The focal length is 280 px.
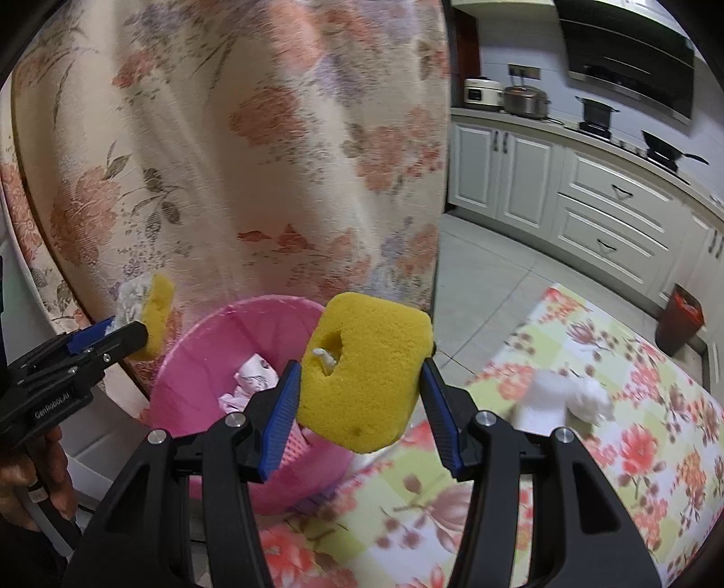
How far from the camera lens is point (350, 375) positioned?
111 mm

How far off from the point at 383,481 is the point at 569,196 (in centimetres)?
160.8

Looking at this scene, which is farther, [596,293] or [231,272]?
[596,293]

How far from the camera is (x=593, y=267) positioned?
1.196 meters

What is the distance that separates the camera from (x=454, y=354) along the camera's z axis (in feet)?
3.446

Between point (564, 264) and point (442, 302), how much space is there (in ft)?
2.928

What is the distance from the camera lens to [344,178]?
341 mm

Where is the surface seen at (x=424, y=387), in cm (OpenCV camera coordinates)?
(2.5, 3.5, 10.3)

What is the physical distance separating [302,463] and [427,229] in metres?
0.481

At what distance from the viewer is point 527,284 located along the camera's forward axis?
128.8 centimetres

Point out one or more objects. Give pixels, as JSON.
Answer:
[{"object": "floral-clothed counter", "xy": [634, 452]}]

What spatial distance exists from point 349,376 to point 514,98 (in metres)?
1.832

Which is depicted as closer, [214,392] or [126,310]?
[126,310]

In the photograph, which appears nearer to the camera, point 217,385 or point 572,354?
point 572,354

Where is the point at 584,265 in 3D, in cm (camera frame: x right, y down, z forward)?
(131.8, -19.0, 124.2)

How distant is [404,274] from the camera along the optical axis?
554 millimetres

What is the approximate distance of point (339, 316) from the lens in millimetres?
126

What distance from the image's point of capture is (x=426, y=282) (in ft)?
2.040
